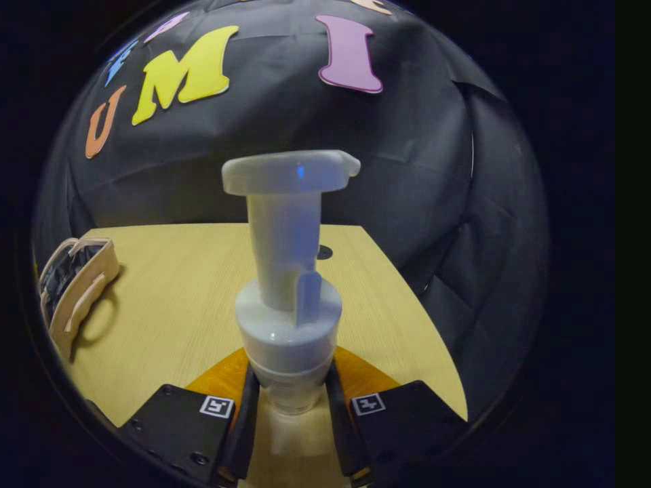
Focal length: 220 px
Between the white pump bottle near (289, 285) and the table near (182, 291), the more distant from the lens is the table.
The distance from the camera to the spot at pixel (374, 409) is 6.4 centimetres.
From where the picture was taken, the spot at pixel (420, 202) is about 64.5 centimetres away.
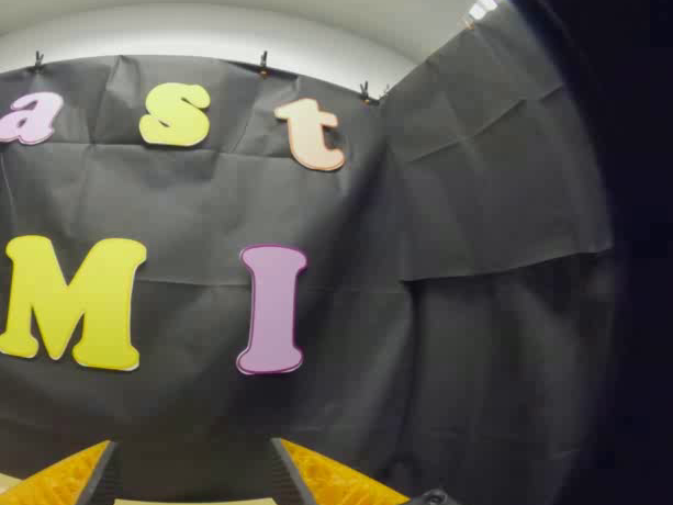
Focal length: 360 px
Between the spot at pixel (389, 466) and the spot at pixel (144, 482), the more distant from the lens is the spot at pixel (389, 466).
The distance from the camera to the spot at pixel (256, 431) is 69.9 centimetres.
From where the picture was taken, the spot at pixel (248, 480) is about 67.2 centimetres away.
